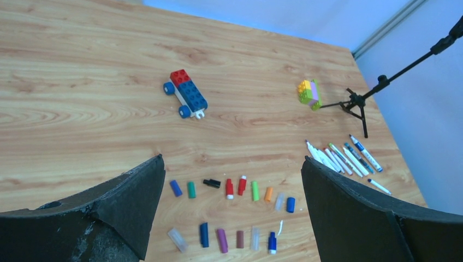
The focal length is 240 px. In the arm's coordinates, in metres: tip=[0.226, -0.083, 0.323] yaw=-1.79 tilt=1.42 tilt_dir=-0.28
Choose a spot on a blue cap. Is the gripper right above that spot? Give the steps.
Blue cap: at (290, 201)
Spot straight below the gripper: (164, 227)
Offset right in the picture: about 0.259 m
Offset up in the picture: about 0.067 m
Picture right, in the arm's axes = (cos(yaw), sin(yaw)) = (cos(-1.79), sin(-1.79)) = (-0.217, -0.976)
Picture up, in the arm's axes = (-sin(yaw), cos(yaw)) = (0.976, -0.217)
Move = offset right * picture right + offset up * picture up = 0.259 * (-0.217, -0.976) + 0.067 * (0.976, -0.217) = (0.009, -0.267) m
New position = tip + move = (0.226, -0.083) + (0.009, -0.267) = (0.235, -0.350) m
Distance to move = sqrt(0.009^2 + (-0.267)^2) = 0.267 m
Lined up (within 0.02 m)? 0.267 >= 0.02, so no
